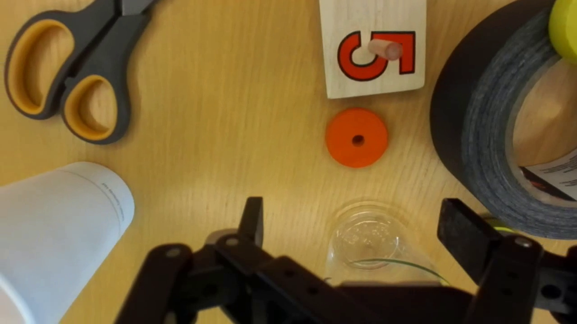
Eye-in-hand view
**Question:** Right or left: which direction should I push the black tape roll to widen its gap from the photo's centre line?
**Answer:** right

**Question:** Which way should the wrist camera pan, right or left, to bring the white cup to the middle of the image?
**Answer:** left

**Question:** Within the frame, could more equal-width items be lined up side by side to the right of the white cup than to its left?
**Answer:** yes

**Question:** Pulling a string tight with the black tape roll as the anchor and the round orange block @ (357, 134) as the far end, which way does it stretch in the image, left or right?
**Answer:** left

